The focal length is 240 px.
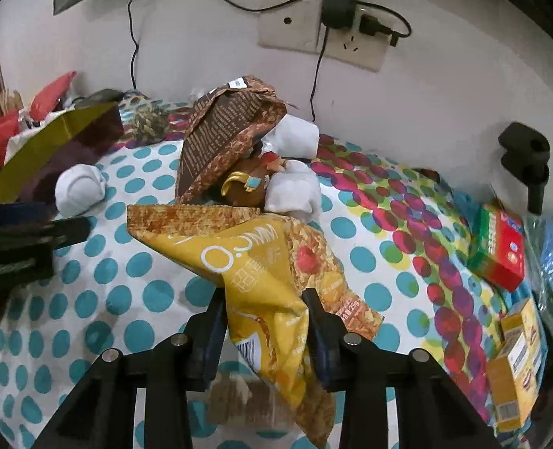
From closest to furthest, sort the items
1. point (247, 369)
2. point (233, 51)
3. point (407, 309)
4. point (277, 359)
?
point (277, 359)
point (247, 369)
point (407, 309)
point (233, 51)

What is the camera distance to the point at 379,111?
0.895ft

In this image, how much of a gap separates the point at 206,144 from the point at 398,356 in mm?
181

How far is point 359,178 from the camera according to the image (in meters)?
0.26

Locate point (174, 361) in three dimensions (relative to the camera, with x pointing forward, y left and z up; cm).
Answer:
(6.1, 3.2, -4.4)

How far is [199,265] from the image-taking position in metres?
0.09

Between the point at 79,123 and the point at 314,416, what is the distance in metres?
0.49

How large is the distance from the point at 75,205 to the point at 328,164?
0.28m

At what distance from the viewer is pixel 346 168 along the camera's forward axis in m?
0.27

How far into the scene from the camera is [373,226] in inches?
8.38

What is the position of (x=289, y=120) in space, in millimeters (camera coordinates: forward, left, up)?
(242, -15, 114)

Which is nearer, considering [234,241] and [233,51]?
[234,241]

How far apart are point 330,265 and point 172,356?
0.315 feet

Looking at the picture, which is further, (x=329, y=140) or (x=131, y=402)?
(x=329, y=140)

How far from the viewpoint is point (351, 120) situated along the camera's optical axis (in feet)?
0.98

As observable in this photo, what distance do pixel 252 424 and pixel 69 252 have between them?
208 mm

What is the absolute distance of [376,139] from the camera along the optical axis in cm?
30.3

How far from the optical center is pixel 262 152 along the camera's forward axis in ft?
0.67

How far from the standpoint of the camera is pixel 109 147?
26.2 cm

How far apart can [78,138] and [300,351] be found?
1.026 feet

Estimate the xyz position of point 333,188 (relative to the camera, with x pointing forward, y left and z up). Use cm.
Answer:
(24.2, -6.0, 3.8)

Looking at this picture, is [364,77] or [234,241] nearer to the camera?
[234,241]

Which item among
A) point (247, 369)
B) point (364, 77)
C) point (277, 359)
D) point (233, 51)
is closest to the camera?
point (277, 359)
